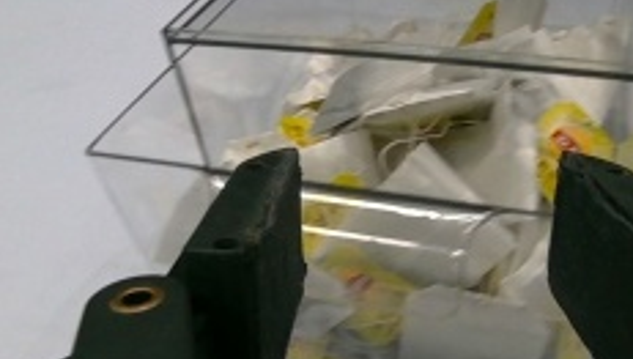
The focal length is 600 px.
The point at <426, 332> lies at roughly 17 centimetres from the camera.
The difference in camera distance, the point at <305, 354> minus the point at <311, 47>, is 3 centimetres.
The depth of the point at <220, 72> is 21 centimetres.
